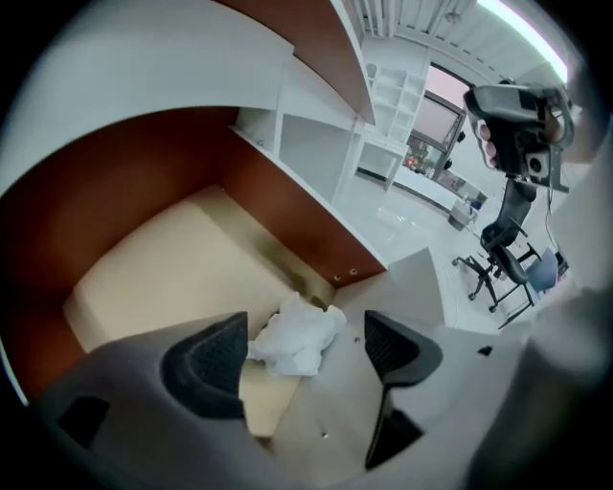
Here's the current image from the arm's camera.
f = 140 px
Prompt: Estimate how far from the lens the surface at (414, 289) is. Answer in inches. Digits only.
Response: 4.7

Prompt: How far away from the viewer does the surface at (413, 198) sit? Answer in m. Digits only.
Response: 2.320

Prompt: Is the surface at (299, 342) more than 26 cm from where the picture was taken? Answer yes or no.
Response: no

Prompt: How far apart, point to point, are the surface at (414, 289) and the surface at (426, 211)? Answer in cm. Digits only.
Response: 296.8

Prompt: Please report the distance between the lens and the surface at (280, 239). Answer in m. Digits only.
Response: 0.224

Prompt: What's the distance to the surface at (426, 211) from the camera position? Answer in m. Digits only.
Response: 2.142

